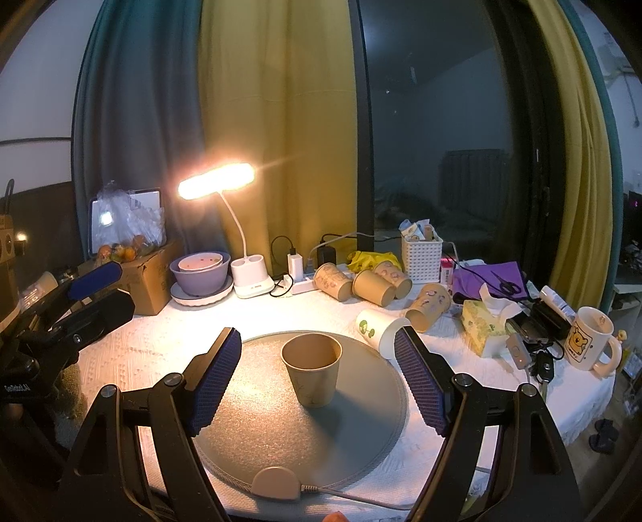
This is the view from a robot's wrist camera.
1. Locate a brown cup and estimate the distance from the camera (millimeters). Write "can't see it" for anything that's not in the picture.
<312, 372>, 249 millimetres
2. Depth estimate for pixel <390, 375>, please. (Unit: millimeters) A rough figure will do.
329 millimetres
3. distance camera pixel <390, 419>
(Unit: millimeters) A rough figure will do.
256 millimetres
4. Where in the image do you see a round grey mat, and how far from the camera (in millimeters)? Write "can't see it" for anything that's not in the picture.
<361, 422>, 257 millimetres
